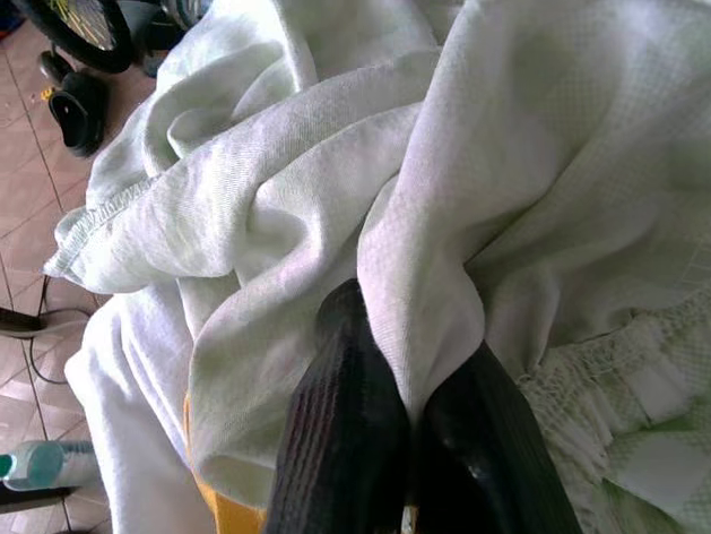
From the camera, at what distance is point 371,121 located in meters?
0.085

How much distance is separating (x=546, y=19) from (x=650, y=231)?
46mm

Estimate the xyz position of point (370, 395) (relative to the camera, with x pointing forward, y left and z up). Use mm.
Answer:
(57, -2, -16)

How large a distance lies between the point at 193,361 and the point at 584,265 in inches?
3.25

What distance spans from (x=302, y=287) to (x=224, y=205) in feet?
0.078

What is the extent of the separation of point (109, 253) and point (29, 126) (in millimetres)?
1413

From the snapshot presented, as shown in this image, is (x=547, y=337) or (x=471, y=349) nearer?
(x=471, y=349)

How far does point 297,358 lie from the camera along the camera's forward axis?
0.094 metres

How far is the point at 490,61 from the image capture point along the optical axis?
64mm

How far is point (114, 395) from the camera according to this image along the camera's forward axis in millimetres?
177

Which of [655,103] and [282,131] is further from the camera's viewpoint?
[282,131]

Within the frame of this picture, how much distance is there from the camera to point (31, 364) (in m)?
0.971

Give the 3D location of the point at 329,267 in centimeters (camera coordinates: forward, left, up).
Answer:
(8.9, 0.5, 0.0)

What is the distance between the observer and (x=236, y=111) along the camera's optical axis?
0.434 ft

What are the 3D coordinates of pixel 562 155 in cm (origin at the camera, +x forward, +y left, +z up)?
(7.7, -3.5, 1.9)

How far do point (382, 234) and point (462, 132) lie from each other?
18mm

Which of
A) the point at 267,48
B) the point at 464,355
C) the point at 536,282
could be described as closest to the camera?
the point at 464,355

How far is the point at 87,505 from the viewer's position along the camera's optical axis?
0.868m

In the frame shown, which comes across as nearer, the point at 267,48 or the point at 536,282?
the point at 536,282

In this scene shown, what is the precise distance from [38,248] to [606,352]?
4.105 ft

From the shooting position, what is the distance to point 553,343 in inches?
3.54

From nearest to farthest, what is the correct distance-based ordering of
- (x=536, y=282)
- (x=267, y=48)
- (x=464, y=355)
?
(x=464, y=355)
(x=536, y=282)
(x=267, y=48)

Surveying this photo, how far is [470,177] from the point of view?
6.6 cm
